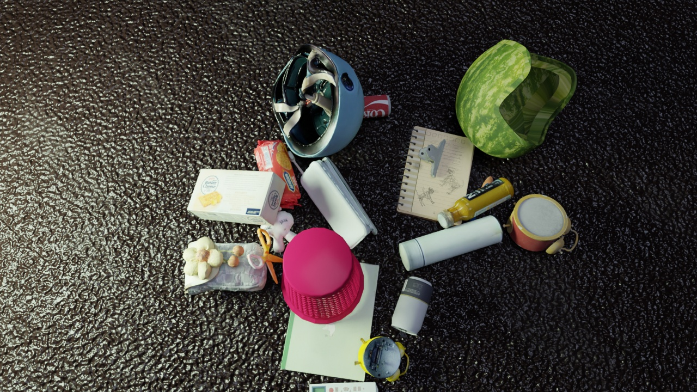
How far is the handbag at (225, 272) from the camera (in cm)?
106.4
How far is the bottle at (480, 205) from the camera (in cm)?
114.8
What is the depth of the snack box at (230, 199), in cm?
110.0
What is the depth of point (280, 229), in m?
1.092
